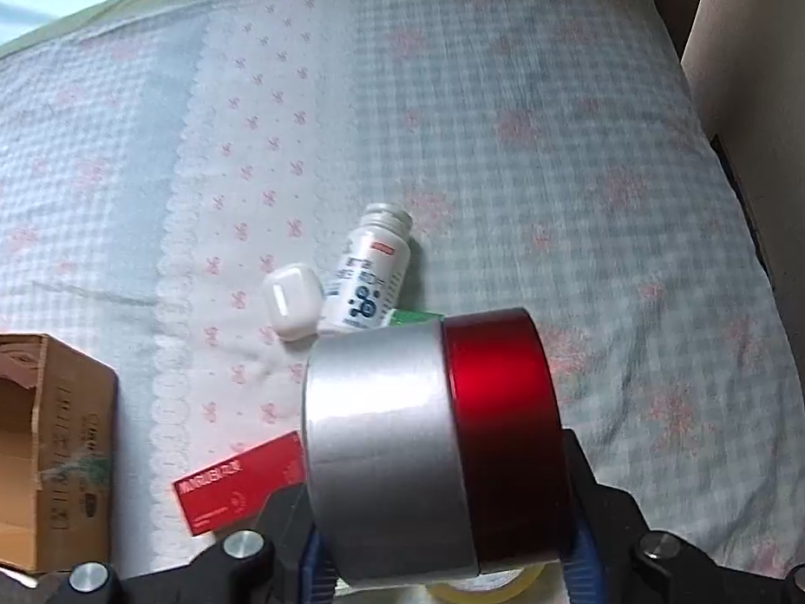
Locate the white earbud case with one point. x=291, y=302
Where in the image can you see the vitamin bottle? x=370, y=280
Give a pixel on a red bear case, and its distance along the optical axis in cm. I don't see a red bear case.
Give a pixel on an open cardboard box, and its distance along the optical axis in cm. x=13, y=454, 34.7 centimetres
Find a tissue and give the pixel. I can't see the tissue here.
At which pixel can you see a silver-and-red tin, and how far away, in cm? x=434, y=449, 8.3 centimetres
